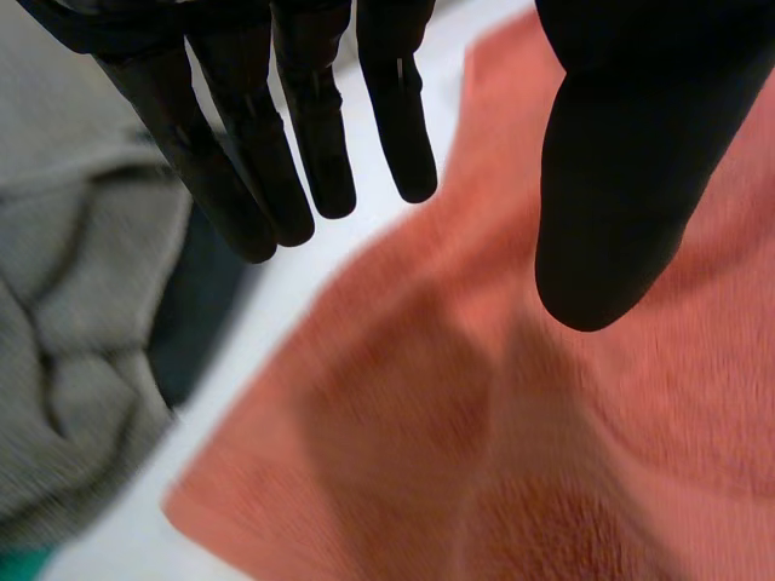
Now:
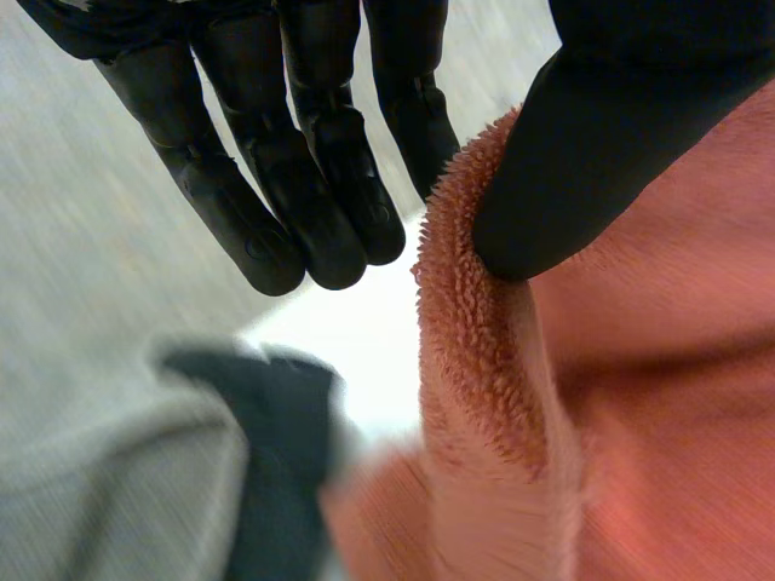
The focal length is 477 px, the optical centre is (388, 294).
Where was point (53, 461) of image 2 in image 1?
[43, 181]
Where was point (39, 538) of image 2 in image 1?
[40, 228]
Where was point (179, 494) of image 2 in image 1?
[142, 220]
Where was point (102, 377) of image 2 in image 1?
hidden
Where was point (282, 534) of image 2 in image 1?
[221, 256]
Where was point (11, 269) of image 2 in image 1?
out of view
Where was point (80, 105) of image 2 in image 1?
out of view
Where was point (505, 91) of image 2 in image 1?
out of view
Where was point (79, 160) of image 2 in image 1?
out of view
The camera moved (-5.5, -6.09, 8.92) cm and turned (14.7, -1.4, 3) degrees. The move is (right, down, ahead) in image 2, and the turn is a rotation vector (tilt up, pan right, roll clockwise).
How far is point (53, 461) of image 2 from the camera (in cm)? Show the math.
Match in image 1: (43, 181)
Lens distortion: small
Without the rotation = (43, 181) rotated by (-14.7, 1.4, -3) degrees = (66, 323)
Disparity in y = 323 − 461 = -138 px
Pixels from centre = 323 − 294 = 29 px
Depth = (focal length × move down − pixels from centre × move ahead) ÷ disparity = (477 × (-6.09) − 29 × 8.92) ÷ (-138) = (-2904.93 − 258.68) ÷ (-138) = -3163.61 ÷ (-138) = 22.9 cm
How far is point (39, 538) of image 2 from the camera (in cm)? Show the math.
Match in image 1: (40, 228)
Lens distortion: small
Without the rotation = (40, 228) rotated by (-14.7, 1.4, -3) degrees = (57, 369)
Disparity in y = 369 − 538 = -169 px
Pixels from centre = 369 − 294 = 75 px
Depth = (focal length × move down − pixels from centre × move ahead) ÷ disparity = (477 × (-6.09) − 75 × 8.92) ÷ (-169) = (-2904.93 − 669) ÷ (-169) = -3573.93 ÷ (-169) = 21.1 cm
